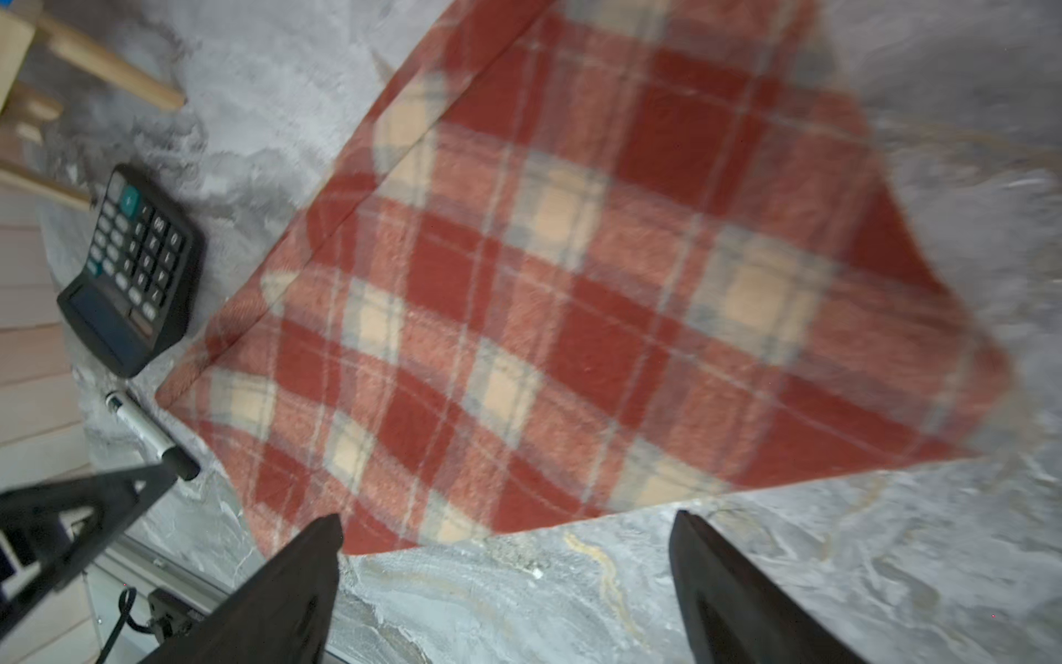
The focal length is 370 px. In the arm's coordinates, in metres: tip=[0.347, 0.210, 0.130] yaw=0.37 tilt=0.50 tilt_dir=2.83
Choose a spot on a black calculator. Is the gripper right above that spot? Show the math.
Black calculator: at (134, 269)
Where the gripper would land: (599, 398)
Offset right in the picture ≈ -0.379 m
Offset up in the picture ≈ 0.061 m
Picture right, in the arm's axes = (cos(yaw), sin(yaw)) = (cos(0.37), sin(0.37)) = (0.932, 0.362)
Picture up, in the arm's axes = (-sin(yaw), cos(yaw)) = (-0.362, 0.932)
Move = offset right · picture right + offset up · picture up = -0.379 · (0.932, 0.362) + 0.061 · (-0.362, 0.932) = (-0.375, -0.080) m
Target = tip + move = (0.347, 0.210) + (-0.375, -0.080) = (-0.028, 0.130) m
Length of the move = √((-0.375)² + (-0.080)²) = 0.383 m
Lined up (within 0.02 m)? 0.383 ≥ 0.02, so no
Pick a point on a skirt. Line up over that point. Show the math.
Skirt: at (573, 300)
Where the gripper would land: (599, 398)
Offset right in the picture ≈ -0.014 m
Offset up in the picture ≈ 0.049 m
Picture right, in the arm's axes = (cos(yaw), sin(yaw)) = (cos(0.37), sin(0.37)) = (0.932, 0.362)
Picture up, in the arm's axes = (-sin(yaw), cos(yaw)) = (-0.362, 0.932)
Move = offset right · picture right + offset up · picture up = -0.014 · (0.932, 0.362) + 0.049 · (-0.362, 0.932) = (-0.031, 0.041) m
Target = tip + move = (0.347, 0.210) + (-0.031, 0.041) = (0.316, 0.251) m
Length of the move = √((-0.031)² + 0.041²) = 0.051 m
Lined up to begin with (within 0.02 m)? 0.051 ≥ 0.02, so no
